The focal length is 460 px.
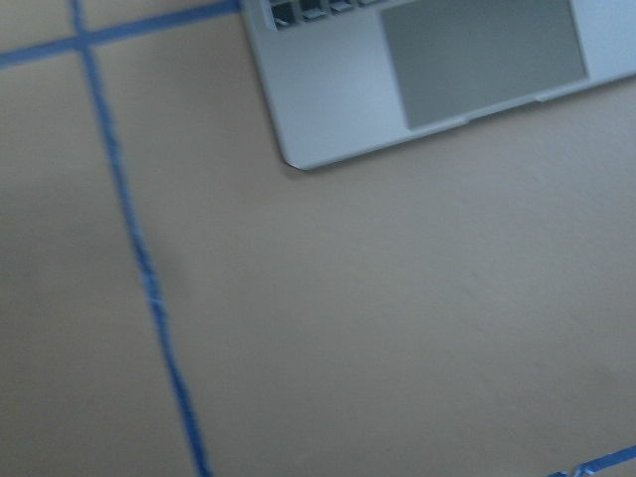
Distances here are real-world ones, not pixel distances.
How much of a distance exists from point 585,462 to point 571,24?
12.65 inches

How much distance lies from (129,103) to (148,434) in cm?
22.5

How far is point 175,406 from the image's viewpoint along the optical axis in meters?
0.318

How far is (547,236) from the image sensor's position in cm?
33.4

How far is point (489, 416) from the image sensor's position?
0.338 m

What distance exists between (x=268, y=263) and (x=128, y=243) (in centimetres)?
9.4

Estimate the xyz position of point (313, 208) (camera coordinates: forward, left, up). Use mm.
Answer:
(320, 3, 23)

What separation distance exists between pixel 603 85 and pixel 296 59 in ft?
0.727

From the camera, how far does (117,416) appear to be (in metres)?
0.315

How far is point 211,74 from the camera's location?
0.309 meters

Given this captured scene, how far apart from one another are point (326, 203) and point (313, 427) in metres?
0.159

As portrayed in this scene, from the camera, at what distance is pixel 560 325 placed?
0.339 metres

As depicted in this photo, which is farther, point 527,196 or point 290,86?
point 527,196

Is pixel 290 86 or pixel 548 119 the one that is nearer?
pixel 290 86

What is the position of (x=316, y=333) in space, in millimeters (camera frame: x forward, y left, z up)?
(324, 1, -65)

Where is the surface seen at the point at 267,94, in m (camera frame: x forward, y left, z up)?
(0.313, 0.034, 0.099)

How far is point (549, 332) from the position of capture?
338mm

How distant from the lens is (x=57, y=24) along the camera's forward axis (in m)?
0.300

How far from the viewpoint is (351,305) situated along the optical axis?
1.067ft

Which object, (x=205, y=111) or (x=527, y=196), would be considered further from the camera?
(x=527, y=196)

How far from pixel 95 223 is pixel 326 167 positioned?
0.521 feet
